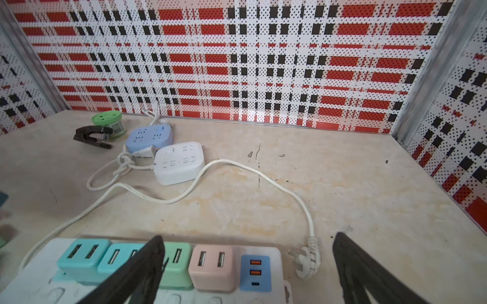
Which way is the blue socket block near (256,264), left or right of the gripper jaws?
Right.
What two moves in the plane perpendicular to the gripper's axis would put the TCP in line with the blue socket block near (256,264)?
Right by 0.01 meters / down by 0.12 meters.
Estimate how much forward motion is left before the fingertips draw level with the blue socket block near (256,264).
Roughly 0.06 meters.
